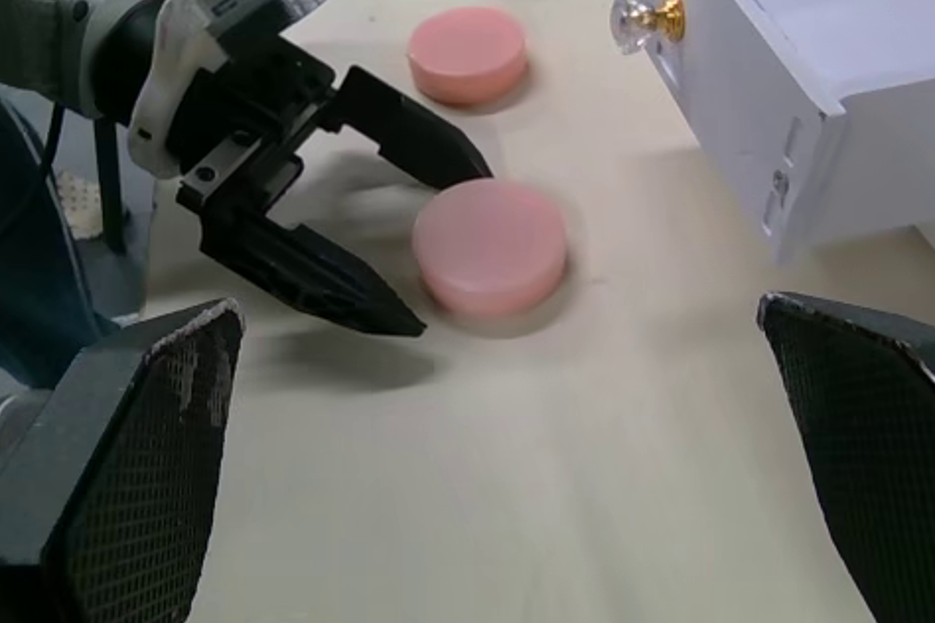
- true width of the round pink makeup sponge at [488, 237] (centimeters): 5.4
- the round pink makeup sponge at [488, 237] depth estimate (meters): 0.272
